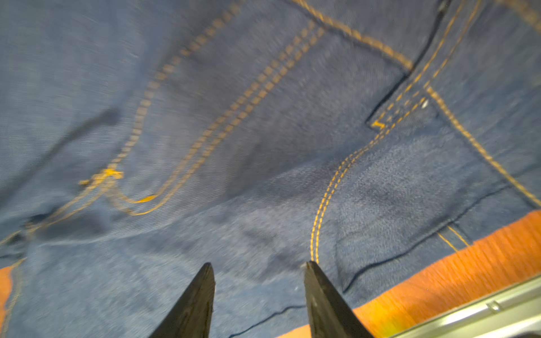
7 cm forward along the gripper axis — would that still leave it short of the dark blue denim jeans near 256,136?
No.
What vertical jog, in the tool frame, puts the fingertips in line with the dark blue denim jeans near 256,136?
Up: 5.4 cm.
